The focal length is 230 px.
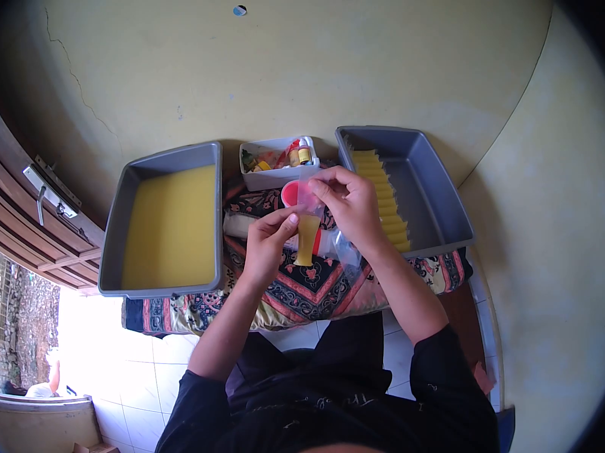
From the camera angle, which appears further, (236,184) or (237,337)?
(236,184)

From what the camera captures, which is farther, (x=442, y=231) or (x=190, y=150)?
(x=442, y=231)

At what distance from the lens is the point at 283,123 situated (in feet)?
1.854

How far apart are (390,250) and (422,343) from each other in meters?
0.197

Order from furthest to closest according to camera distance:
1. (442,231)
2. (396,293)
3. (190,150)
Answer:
(442,231) > (190,150) > (396,293)

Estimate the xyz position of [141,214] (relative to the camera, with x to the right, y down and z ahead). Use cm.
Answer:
(-41.7, -3.5, 50.0)

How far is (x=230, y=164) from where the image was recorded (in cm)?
63.9

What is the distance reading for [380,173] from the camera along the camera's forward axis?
0.610m

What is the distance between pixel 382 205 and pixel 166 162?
0.587m

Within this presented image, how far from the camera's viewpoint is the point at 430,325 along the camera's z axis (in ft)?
1.041

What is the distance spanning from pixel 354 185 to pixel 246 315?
0.251 m

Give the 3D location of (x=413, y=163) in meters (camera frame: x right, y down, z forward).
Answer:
(0.368, -0.208, 0.685)

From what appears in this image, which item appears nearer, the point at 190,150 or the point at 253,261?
the point at 253,261

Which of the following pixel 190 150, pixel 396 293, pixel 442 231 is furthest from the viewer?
pixel 442 231

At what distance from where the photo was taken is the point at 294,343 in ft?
3.364

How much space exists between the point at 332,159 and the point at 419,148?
29.0 cm

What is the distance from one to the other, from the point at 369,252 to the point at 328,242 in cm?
24.9

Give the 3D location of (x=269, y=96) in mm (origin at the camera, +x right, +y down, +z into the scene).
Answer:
(-72, -309, 484)

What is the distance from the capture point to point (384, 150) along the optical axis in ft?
2.189

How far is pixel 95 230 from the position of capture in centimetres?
57.3

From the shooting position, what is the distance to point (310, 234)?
1.225 feet

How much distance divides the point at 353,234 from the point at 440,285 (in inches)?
16.64

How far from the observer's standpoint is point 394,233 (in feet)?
1.785
